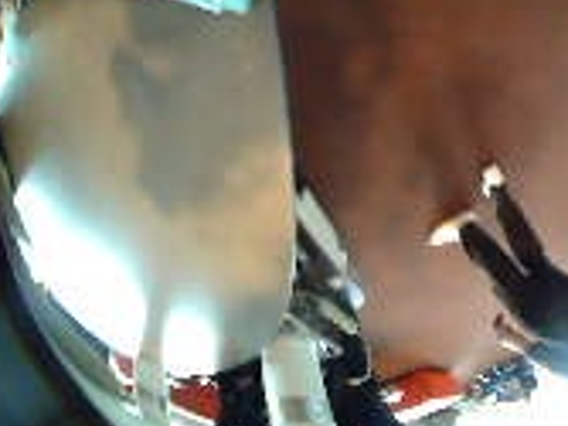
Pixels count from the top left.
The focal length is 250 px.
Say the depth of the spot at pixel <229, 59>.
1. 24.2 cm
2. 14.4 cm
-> 2
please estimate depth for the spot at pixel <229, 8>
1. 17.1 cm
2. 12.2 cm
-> 2
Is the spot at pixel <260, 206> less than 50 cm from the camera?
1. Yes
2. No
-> 1
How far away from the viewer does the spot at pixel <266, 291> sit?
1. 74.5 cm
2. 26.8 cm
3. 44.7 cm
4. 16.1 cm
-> 2
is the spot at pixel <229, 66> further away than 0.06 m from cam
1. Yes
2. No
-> 1
